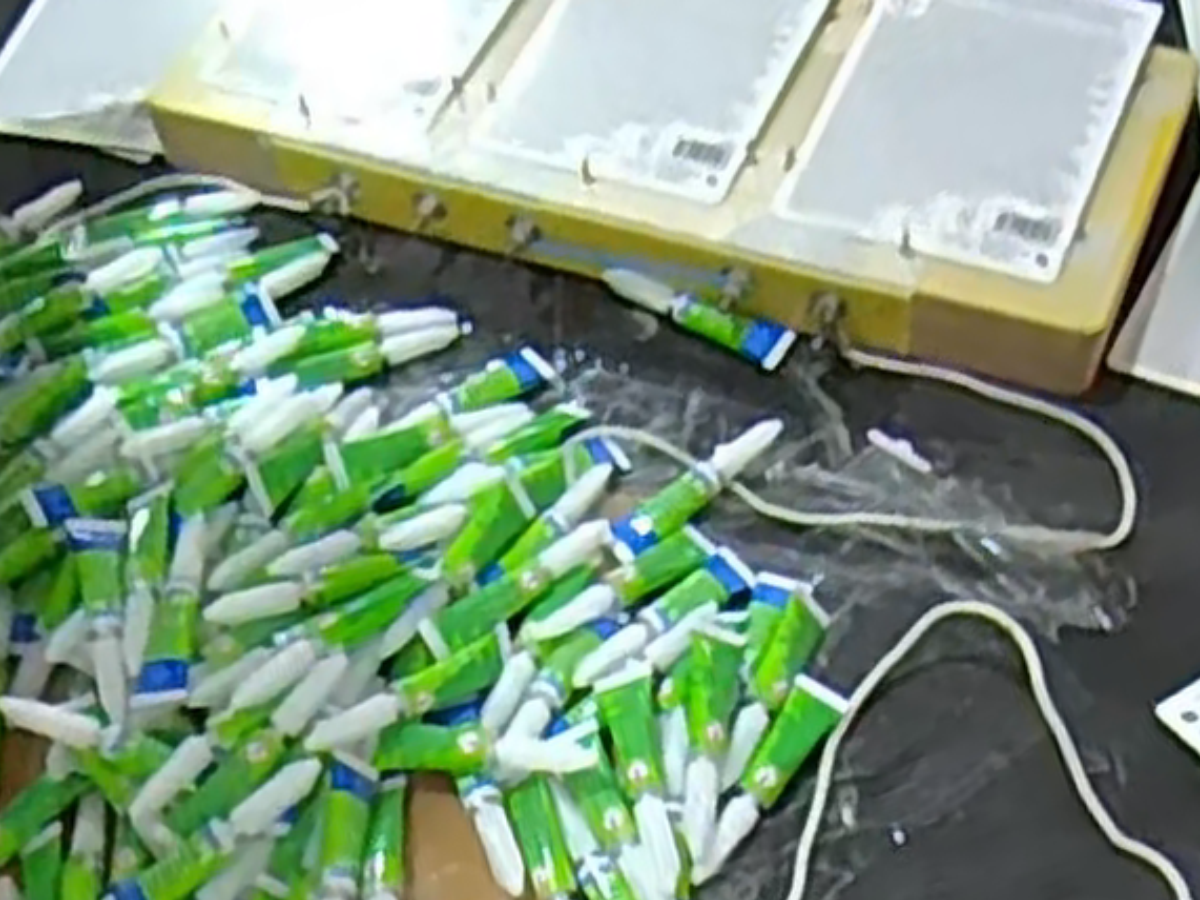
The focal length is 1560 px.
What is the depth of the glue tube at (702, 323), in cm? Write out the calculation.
Endpoints: (610, 268), (788, 356)
Actual span ≈ 8.1 cm
Apparent span = sqrt((788 - 610)^2 + (356 - 268)^2) = 199 px
Depth = focal length * actual span / apparent span = 1560 * 8.1 / 199 = 63.5 cm
